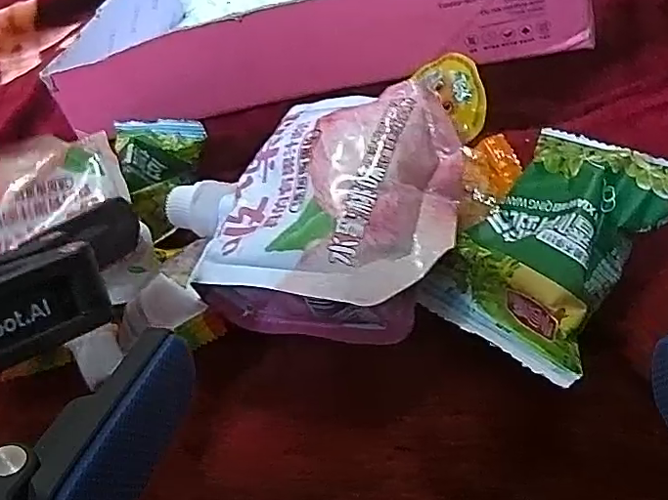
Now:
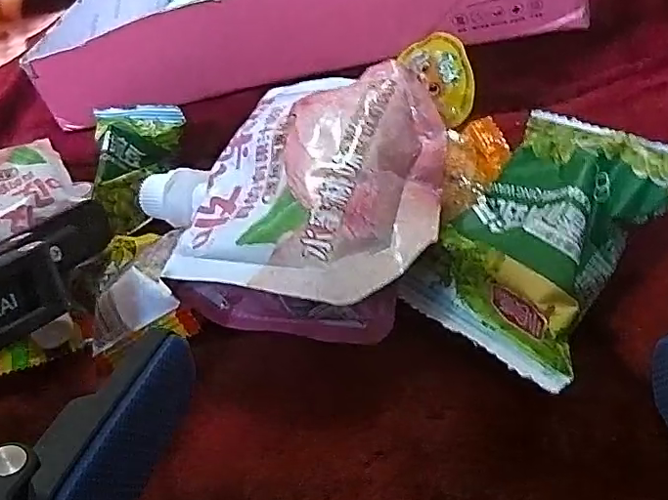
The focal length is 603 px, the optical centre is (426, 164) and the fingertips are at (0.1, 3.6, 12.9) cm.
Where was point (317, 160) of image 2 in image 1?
[341, 173]
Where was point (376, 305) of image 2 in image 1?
[395, 308]
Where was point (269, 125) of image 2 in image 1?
[295, 140]
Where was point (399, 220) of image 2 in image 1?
[418, 229]
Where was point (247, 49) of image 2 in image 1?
[263, 66]
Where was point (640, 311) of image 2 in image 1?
[643, 314]
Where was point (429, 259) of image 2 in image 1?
[446, 266]
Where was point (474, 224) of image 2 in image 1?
[489, 233]
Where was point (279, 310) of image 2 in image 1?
[304, 312]
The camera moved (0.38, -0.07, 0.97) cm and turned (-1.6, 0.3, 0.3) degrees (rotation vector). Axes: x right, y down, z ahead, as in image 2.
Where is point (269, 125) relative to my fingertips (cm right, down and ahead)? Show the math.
Same point in image 1: (295, 140)
Lens distortion: too large to triangulate
Estimated depth ~ 15.5 cm
Right of the camera = (x - centre x) * depth / focal length = (269 - 426) * 15.5 / 603 = -4.0 cm
Down from the camera = (y - centre y) * depth / focal length = (125 - 164) * 15.5 / 603 = -1.0 cm
From the fingertips = (right, down, depth) - fingertips = (-4.0, -1.0, 15.5) - (0.1, 3.6, 12.9) = (-4.1, -4.6, 2.6) cm
If I closed now, would that point be between the fingertips? no
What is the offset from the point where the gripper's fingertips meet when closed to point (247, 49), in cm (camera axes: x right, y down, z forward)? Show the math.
Same point in image 1: (263, 66)
Lens distortion: too large to triangulate
Estimated depth ~ 24.9 cm
Right of the camera ~ -7.7 cm
Down from the camera ~ -5.0 cm
From the fingertips = (right, down, depth) - fingertips = (-7.7, -5.0, 24.9) - (0.1, 3.6, 12.9) = (-7.8, -8.6, 12.0) cm
If I closed now, would that point be between the fingertips? no
